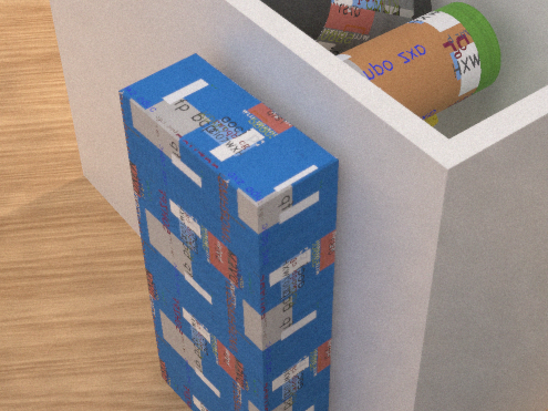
- Need the farther of the spot at pixel (328, 340) and the spot at pixel (338, 170) from the camera. Answer in a sentence.
- That would be the spot at pixel (328, 340).
- Estimate, in the real 3D scene, the distance from the spot at pixel (328, 340) to the box at pixel (236, 259). A rough figure will do. Answer in a sentence.
- I'd say 8 centimeters.
- The spot at pixel (133, 340) is how far from the spot at pixel (338, 170)? A rough figure will do. Tell me briefly.
- Around 22 centimeters, point to point.
- Ranking the spot at pixel (436, 64) and the spot at pixel (240, 134) by distance from the camera, which comes out farther? Answer in a sentence.
- It would be the spot at pixel (436, 64).
- The spot at pixel (328, 402) or the box at pixel (236, 259): which one is farther away from the camera? Answer in a sentence.
- The spot at pixel (328, 402) is further away.
- Is the spot at pixel (388, 353) or the spot at pixel (133, 340) the nearer one? Answer in a sentence.
- The spot at pixel (388, 353) is the nearer one.
- The spot at pixel (240, 134) is how far from the spot at pixel (388, 353)? A rough figure will do. Tell me briefly.
- Estimated: 11 centimeters.
